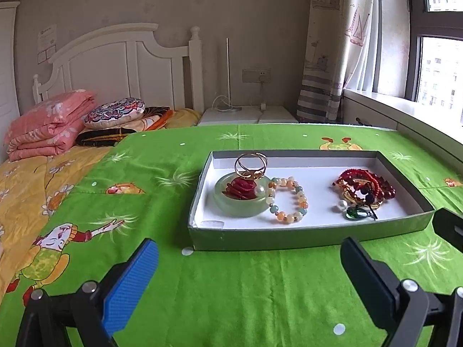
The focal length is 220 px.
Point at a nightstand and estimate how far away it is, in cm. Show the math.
Location: (251, 114)
Endpoints: (202, 116), (290, 114)
Size in pixels = √((290 − 202)² + (116 − 114)²) = 88 px
Physical size ≈ 51.7 cm
Distance from the camera = focal length × physical size ÷ size in pixels = 220 × 51.7 ÷ 88 = 129.2 cm
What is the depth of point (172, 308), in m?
0.156
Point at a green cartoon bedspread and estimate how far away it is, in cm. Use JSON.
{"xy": [283, 321], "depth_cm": 14.9}
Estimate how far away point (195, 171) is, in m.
0.355
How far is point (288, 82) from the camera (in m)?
1.368
